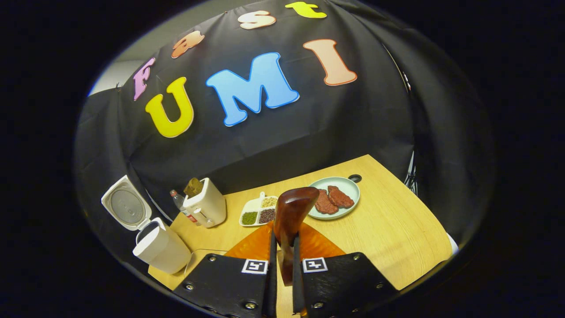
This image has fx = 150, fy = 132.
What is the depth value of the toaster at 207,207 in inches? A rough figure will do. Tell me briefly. About 19 in.
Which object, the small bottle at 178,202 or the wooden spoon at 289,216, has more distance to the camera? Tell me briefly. Probably the small bottle.
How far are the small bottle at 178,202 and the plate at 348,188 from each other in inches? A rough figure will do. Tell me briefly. Looks like 28 in.
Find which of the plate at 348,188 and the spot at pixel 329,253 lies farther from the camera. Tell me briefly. The plate at 348,188 is the farther one.
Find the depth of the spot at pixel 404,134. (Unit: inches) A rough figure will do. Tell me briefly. The camera is 21 in from the spot at pixel 404,134.
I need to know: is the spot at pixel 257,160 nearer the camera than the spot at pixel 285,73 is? no
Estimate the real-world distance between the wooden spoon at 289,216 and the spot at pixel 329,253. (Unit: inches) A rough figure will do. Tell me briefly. About 2 in apart.
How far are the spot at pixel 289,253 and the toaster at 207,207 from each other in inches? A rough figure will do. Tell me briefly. Approximately 20 in.
